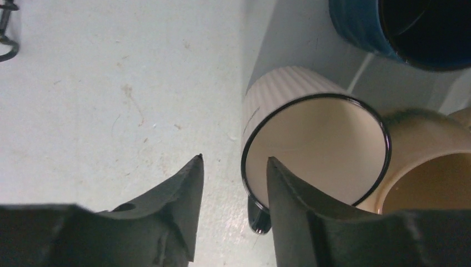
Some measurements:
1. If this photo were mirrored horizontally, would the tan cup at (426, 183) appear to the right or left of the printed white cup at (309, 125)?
left
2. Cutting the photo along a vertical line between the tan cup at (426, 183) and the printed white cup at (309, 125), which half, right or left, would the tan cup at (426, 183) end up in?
right
